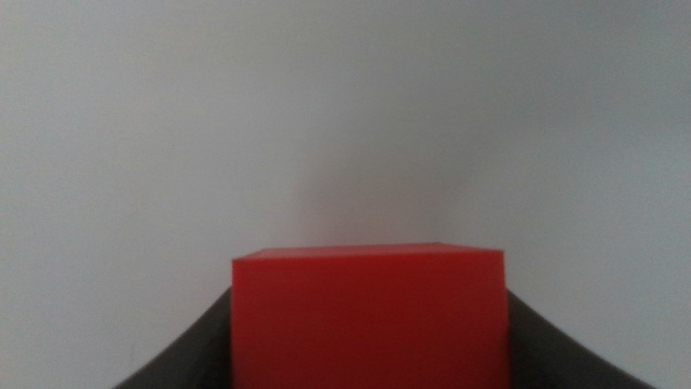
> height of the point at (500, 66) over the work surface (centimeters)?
It's 0.0 centimetres up.
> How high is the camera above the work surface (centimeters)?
The camera is at 16.4 centimetres.
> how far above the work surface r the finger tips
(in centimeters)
I'd estimate 4.8 centimetres.
